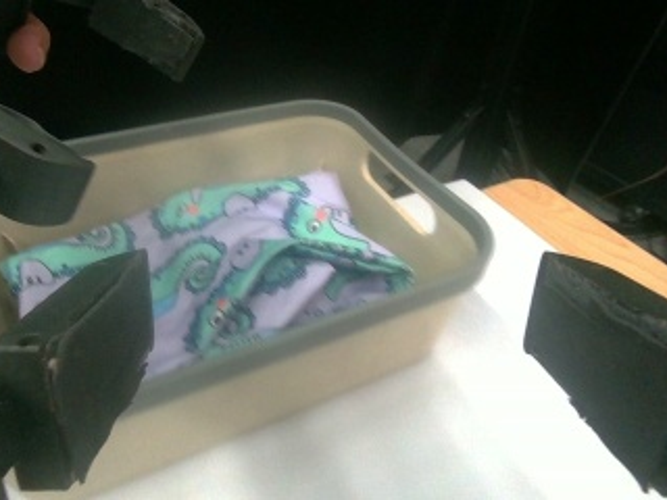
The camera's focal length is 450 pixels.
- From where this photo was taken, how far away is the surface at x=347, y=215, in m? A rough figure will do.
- 0.32m
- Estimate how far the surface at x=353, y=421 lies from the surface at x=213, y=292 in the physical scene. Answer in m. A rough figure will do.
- 0.11m
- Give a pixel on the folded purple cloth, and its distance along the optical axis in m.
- x=269, y=259, 0.25m
